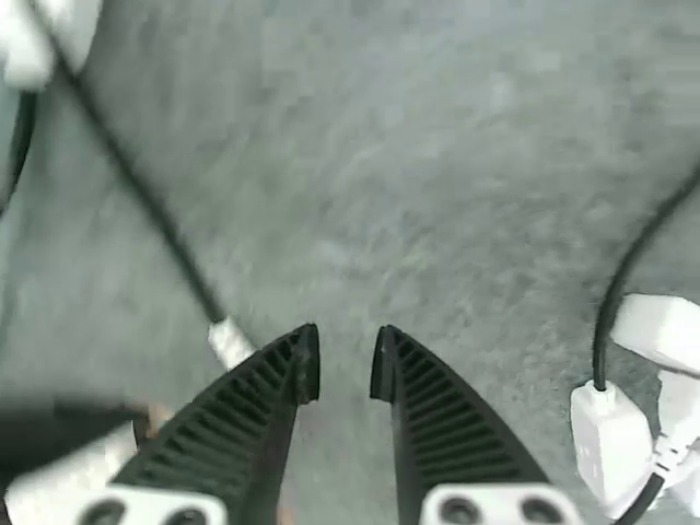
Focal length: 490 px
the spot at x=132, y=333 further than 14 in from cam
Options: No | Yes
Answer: No
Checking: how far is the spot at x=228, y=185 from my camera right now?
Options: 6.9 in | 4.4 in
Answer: 6.9 in
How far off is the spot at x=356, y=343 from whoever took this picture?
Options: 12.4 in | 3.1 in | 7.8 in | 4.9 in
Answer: 7.8 in
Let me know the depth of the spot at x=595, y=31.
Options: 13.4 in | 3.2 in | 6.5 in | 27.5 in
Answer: 6.5 in
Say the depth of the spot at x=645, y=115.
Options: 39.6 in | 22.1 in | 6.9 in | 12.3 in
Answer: 6.9 in
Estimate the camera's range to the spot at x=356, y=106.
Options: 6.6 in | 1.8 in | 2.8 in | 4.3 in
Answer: 6.6 in
